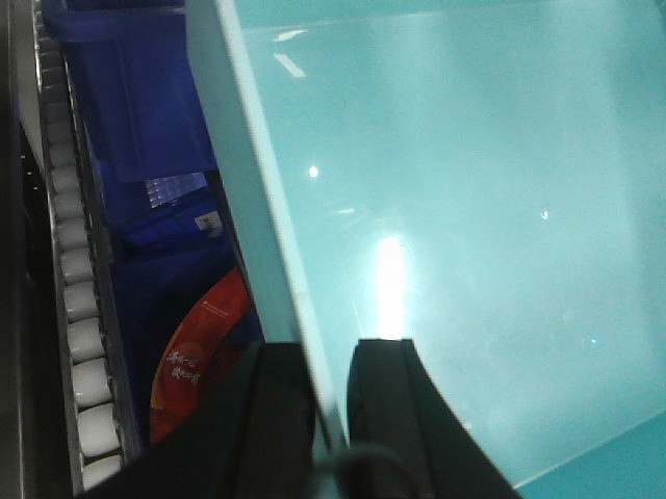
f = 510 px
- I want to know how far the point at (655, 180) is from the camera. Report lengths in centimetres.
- Its depth is about 29.0 cm.
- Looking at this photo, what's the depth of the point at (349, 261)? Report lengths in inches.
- 8.6 in from the camera.
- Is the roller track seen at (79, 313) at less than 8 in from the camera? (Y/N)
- N
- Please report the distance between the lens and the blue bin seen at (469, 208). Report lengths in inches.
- It's roughly 9.7 in from the lens.
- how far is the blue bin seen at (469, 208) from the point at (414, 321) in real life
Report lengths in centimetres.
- About 6.4 cm.
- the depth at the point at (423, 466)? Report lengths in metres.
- That's 0.073 m.
